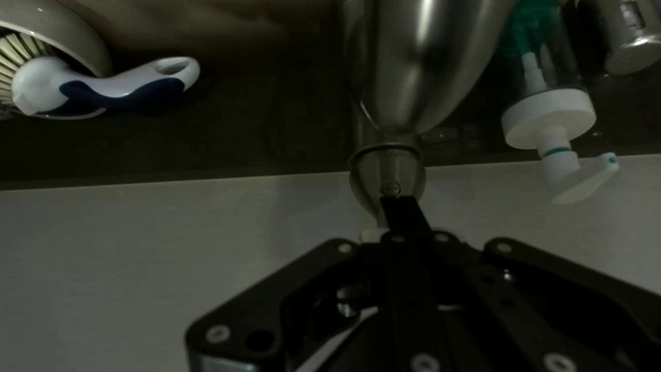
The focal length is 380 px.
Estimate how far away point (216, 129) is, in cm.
36.7
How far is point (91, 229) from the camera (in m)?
0.359
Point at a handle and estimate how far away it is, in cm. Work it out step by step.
Location: (145, 87)
Edges: (125, 72), (130, 109)
Span in the image = √((130 - 125)² + (109 - 72)²) = 37 px
Actual span ≈ 3.0 cm
Depth = focal length · actual span / span in the image = 380 · 3.0 / 37 = 30.8 cm
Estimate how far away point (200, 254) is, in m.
0.348
